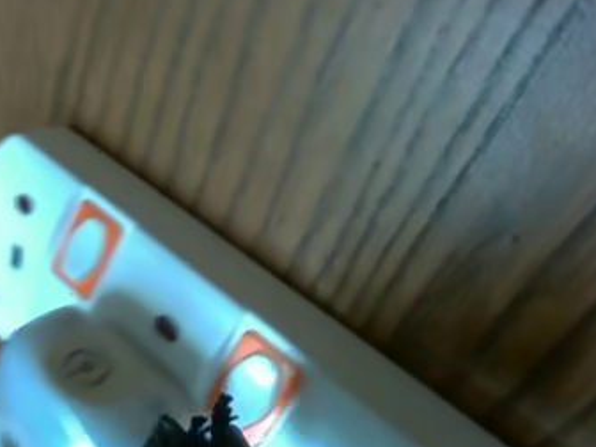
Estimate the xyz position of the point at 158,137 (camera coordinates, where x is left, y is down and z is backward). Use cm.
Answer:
(3.6, -2.2, -14.6)

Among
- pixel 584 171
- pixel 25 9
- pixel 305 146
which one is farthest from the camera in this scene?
pixel 25 9

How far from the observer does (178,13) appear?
134mm

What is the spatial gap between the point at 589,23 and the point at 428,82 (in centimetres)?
2.5

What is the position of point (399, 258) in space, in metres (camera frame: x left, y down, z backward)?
(-0.020, 0.007, -0.121)

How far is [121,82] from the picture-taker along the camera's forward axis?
14.8 centimetres

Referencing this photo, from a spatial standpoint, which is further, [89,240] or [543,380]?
[89,240]

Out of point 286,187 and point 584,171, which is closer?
point 584,171

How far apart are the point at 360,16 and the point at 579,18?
3.6 cm

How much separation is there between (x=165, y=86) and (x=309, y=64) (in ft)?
0.13

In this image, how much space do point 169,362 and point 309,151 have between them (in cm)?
5.6

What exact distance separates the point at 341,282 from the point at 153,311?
0.04 m

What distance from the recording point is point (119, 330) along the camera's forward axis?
132mm

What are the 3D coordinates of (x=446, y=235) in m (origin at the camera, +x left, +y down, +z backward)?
(-0.028, 0.002, -0.115)

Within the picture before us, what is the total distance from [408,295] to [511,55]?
0.05 m

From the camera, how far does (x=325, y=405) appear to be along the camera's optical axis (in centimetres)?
11.4

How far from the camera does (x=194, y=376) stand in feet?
0.41

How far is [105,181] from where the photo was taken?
144mm

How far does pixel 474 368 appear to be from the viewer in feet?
0.39

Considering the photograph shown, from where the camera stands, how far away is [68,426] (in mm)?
100

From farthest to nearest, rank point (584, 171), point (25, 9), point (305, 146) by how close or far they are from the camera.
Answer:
point (25, 9)
point (305, 146)
point (584, 171)

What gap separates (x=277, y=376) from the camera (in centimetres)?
11.8

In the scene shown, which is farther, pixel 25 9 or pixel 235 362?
pixel 25 9
